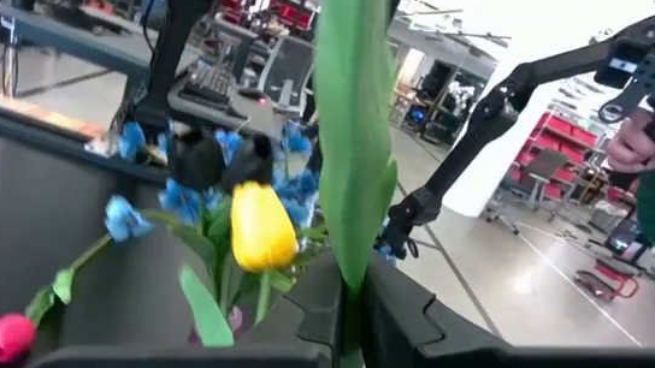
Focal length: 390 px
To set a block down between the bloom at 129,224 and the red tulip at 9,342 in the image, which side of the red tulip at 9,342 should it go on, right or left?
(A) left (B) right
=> (B) right
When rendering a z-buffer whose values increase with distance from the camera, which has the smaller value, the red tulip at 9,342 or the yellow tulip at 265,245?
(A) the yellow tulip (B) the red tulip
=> (A) the yellow tulip
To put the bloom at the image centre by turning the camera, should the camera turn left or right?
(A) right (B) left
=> (B) left
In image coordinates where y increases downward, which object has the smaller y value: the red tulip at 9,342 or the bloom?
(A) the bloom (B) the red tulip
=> (A) the bloom
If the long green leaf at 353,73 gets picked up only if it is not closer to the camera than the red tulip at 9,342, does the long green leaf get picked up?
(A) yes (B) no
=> (B) no
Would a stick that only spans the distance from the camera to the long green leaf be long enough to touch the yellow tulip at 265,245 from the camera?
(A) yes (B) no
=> (B) no
